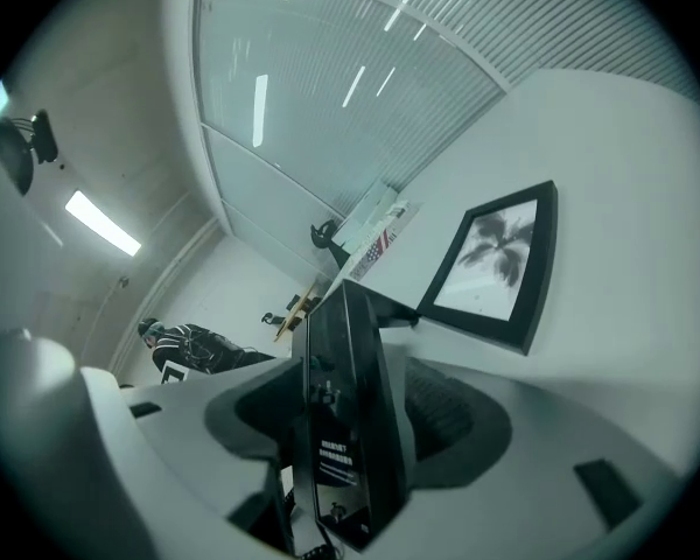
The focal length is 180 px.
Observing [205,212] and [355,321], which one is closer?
[355,321]

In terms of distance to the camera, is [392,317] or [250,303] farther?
[250,303]

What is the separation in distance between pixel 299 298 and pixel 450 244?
2.407 metres

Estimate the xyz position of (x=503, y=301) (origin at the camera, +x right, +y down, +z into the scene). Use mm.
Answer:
(109, 16, 102)

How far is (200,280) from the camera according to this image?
8.488 ft

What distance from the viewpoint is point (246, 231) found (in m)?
2.415

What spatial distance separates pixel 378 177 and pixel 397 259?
2.208 ft

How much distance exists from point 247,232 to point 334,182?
2064mm

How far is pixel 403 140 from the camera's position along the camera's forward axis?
0.605 meters

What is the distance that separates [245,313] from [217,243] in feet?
4.741

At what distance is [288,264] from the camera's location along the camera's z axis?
2625 mm

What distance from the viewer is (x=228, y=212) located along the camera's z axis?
2.172 metres

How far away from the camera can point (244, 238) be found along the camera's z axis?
273.9 cm

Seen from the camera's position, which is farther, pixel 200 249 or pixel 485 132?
pixel 200 249

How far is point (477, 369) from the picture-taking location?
10.1 centimetres

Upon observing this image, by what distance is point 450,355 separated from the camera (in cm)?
12.8

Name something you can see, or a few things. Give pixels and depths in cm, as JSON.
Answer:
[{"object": "telephone", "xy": [344, 398], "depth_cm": 8.8}]

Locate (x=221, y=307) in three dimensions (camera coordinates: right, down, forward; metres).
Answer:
(-2.215, 0.486, 2.631)
